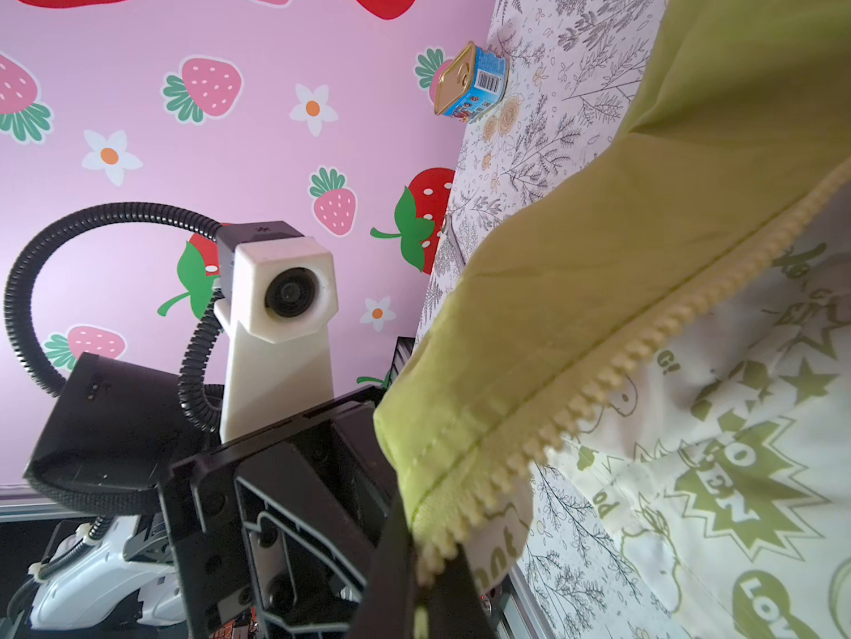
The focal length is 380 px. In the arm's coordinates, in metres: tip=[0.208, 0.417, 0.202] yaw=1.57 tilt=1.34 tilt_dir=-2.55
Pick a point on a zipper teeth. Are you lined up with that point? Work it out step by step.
Zipper teeth: at (437, 552)
Going straight down, the gripper lands at: (765, 502)
Offset right in the image ≈ 0.024 m (measured parallel to the ground, though from here the point appears left of the landing spot)
Offset up in the image ≈ -0.007 m
Image right, in the arm's axes = (cos(yaw), sin(yaw)) = (cos(1.57), sin(1.57)) = (0.001, 1.000)
Image up, in the arm's axes = (-sin(yaw), cos(yaw)) = (-1.000, 0.001)
Move = offset right × image right + offset up × image up = 0.024 × (0.001, 1.000) + (-0.007) × (-1.000, 0.001) = (0.007, 0.024) m
Target = tip + move = (0.208, 0.417) + (0.007, 0.024) = (0.215, 0.441) m
Length of the move = √(0.007² + 0.024²) = 0.025 m
Lined up (within 0.02 m)? 0.025 ≥ 0.02, so no
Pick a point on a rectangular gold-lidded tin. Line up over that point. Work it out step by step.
Rectangular gold-lidded tin: at (475, 77)
Going straight down, the gripper lands at: (765, 502)
Offset right in the image ≈ -0.134 m
Offset up in the image ≈ 0.404 m
Image right, in the arm's axes = (cos(yaw), sin(yaw)) = (cos(1.57), sin(1.57)) = (0.001, 1.000)
Image up, in the arm's axes = (-sin(yaw), cos(yaw)) = (-1.000, 0.001)
Move = offset right × image right + offset up × image up = -0.134 × (0.001, 1.000) + 0.404 × (-1.000, 0.001) = (-0.404, -0.134) m
Target = tip + move = (0.208, 0.417) + (-0.404, -0.134) = (-0.196, 0.283) m
Length of the move = √((-0.404)² + (-0.134)²) = 0.426 m
Lined up already (within 0.02 m)? 0.426 ≥ 0.02, so no
